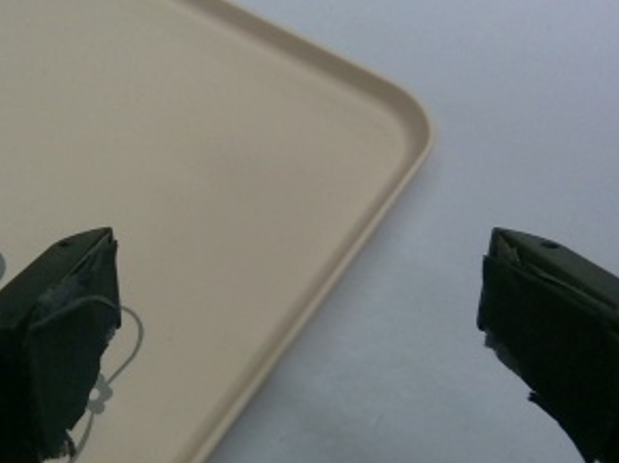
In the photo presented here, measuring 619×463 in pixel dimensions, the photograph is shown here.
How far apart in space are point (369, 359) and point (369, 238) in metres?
0.050

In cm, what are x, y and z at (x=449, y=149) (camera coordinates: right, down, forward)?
(6.5, -3.8, 22.5)

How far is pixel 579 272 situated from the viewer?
0.082 metres

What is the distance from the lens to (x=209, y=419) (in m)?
0.142

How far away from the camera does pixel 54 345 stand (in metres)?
0.068

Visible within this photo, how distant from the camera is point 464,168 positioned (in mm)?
219

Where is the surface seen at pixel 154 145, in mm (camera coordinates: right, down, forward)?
(-69, -38, 198)

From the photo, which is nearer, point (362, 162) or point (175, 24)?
point (362, 162)

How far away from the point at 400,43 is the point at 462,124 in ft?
0.214

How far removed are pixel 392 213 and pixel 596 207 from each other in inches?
3.71

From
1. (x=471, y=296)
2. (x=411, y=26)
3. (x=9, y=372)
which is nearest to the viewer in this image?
(x=9, y=372)

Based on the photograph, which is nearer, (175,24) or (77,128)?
(77,128)

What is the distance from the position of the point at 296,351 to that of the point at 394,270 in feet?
0.169

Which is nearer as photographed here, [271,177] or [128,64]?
[271,177]

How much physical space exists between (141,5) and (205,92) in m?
0.080

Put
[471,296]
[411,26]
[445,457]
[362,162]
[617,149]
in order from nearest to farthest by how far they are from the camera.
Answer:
[445,457] → [471,296] → [362,162] → [617,149] → [411,26]

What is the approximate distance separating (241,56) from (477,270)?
0.154 meters

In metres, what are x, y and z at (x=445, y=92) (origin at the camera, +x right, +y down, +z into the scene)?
(0.070, -0.072, 0.248)

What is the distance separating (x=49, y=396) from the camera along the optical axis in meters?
0.066

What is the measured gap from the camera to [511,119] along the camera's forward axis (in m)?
0.243

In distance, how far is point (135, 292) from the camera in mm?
160

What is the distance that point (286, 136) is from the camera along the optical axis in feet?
0.693

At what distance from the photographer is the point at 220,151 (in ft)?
0.660
